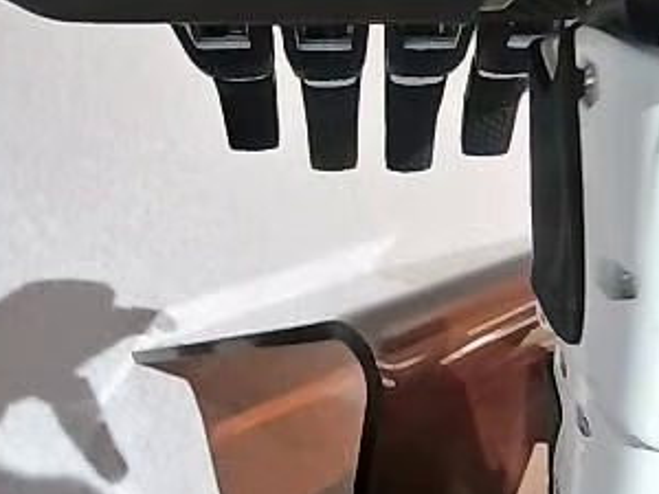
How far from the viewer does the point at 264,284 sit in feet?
2.19

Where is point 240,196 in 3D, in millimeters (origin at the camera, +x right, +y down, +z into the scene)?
(-83, -48, 675)

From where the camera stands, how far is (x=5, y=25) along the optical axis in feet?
1.94

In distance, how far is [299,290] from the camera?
68.6cm

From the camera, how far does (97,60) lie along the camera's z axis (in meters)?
0.62

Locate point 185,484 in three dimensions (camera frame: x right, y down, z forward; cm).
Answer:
(-11.6, 19.3, 59.8)

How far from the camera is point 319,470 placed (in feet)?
2.15

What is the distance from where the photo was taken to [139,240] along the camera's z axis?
616 millimetres

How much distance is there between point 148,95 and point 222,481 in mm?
343

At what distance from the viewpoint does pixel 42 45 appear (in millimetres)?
602

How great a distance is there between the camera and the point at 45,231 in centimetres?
57.8

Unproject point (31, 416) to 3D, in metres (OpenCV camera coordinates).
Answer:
(-0.219, 0.125, 0.549)

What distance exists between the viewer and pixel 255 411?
2.093 feet

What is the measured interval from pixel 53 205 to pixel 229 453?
0.827 ft
